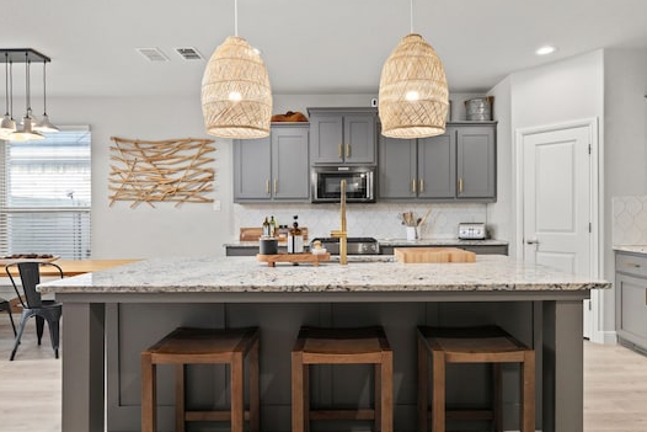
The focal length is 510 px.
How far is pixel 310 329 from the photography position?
2491mm

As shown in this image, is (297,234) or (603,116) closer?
(297,234)

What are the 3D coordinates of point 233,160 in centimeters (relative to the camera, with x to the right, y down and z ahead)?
(-104, -64, 588)

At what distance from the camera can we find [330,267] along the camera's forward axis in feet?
8.89

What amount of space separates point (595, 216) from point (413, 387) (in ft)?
9.26

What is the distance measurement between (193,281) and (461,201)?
160 inches

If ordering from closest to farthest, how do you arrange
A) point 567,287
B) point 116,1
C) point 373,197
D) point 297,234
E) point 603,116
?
point 567,287
point 297,234
point 116,1
point 603,116
point 373,197

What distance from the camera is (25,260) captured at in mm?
4430

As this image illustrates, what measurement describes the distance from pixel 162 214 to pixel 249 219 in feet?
3.44

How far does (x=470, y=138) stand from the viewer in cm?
557

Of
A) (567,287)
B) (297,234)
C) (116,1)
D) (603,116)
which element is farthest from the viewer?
(603,116)

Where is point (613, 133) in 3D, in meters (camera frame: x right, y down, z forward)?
(2.57, -0.73, 4.43)

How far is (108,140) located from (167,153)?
28.6 inches

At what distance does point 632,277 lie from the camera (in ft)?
13.5

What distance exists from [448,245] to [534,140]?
136 centimetres

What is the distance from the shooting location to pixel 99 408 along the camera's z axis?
2.30 m

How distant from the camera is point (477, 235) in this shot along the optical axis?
221 inches

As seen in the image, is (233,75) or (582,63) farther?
(582,63)

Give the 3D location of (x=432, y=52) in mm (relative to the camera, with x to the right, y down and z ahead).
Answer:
(497, -746, 2300)

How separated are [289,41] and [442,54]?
1.39m

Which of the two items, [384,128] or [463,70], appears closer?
[384,128]

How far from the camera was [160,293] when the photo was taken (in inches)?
84.7

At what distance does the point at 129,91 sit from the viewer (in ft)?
19.2
